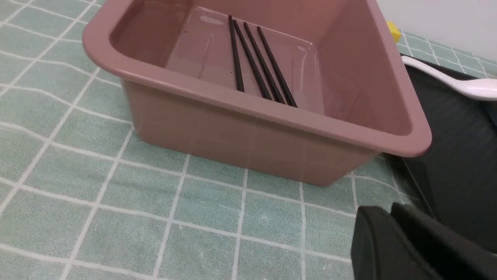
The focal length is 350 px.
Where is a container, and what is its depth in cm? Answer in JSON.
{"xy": [252, 105], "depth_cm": 20.1}
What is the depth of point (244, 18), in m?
0.447
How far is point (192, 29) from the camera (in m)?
0.404
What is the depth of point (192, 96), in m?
0.195
